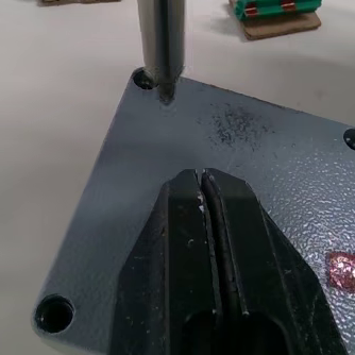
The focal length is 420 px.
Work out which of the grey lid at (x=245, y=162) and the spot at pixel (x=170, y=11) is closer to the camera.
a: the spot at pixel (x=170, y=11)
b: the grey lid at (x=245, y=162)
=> a
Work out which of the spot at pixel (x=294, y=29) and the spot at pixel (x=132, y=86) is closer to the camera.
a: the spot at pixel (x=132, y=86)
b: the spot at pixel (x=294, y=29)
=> a
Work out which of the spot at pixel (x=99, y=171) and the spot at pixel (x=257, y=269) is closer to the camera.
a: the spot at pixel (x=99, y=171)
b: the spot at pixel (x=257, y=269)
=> b
